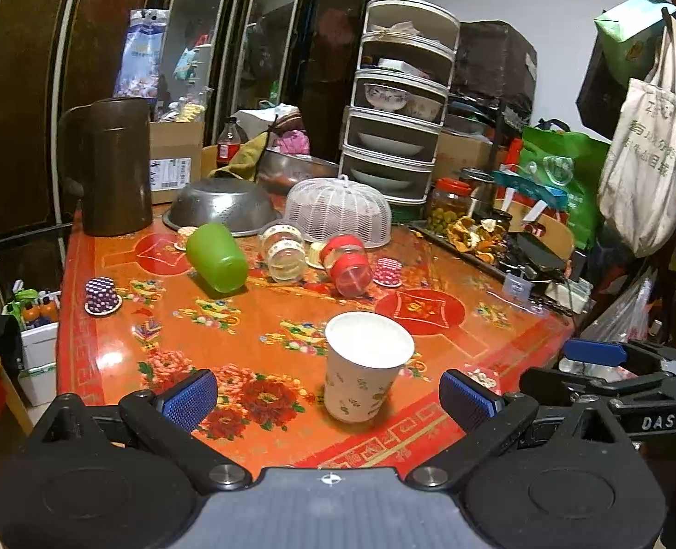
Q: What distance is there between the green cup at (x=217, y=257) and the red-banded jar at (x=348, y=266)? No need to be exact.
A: 17 centimetres
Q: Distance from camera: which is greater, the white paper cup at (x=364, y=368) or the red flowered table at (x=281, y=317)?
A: the red flowered table
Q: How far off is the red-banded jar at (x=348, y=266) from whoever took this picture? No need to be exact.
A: 44 centimetres
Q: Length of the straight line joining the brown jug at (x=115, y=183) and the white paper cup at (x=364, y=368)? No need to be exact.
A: 54 centimetres
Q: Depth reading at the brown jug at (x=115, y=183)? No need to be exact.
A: 50 centimetres
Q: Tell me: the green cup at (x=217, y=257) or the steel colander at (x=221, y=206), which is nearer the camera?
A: the green cup
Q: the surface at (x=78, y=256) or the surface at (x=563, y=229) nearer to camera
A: the surface at (x=78, y=256)
